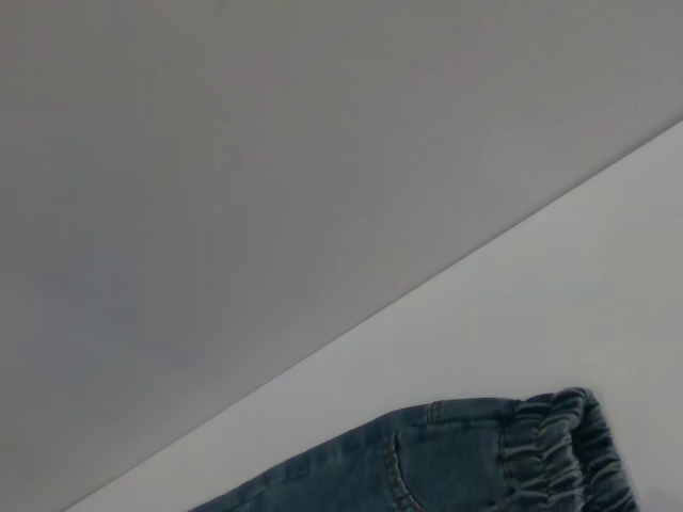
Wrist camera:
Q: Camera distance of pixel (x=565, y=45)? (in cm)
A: Approximately 37.5 cm.
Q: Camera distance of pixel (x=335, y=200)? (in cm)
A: Approximately 42.9 cm.
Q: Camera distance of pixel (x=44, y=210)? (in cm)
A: Approximately 40.1 cm.
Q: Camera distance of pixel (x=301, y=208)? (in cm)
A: Approximately 43.0 cm.
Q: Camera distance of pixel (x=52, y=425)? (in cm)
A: Approximately 56.7 cm.
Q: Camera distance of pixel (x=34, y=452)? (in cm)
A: Approximately 59.5 cm.
